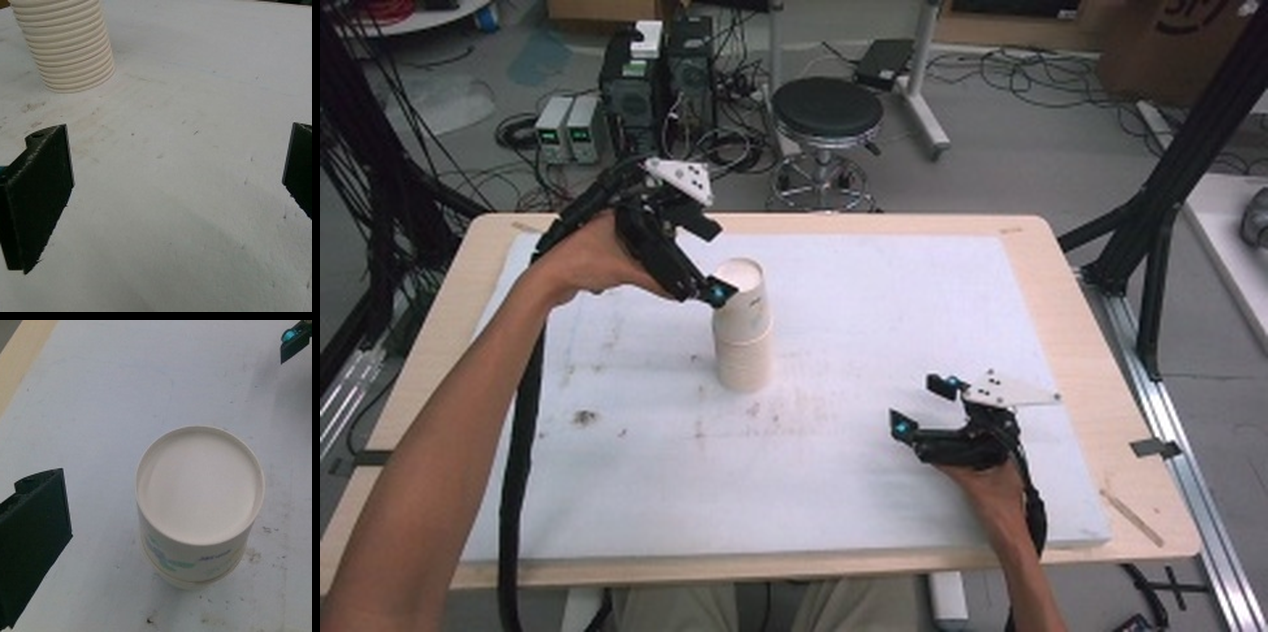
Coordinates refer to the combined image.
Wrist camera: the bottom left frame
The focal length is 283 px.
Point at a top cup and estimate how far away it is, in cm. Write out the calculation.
Pixel: (199, 501)
Edges: (138, 513), (262, 499)
Size in the image = sqrt((262 - 138)^2 + (513 - 499)^2) = 125 px
True size ≈ 5.1 cm
Depth = focal length * true size / size in the image = 283 * 5.1 / 125 = 11.5 cm
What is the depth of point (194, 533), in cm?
10.8
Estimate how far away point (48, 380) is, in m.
0.380
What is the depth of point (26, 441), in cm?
34.0
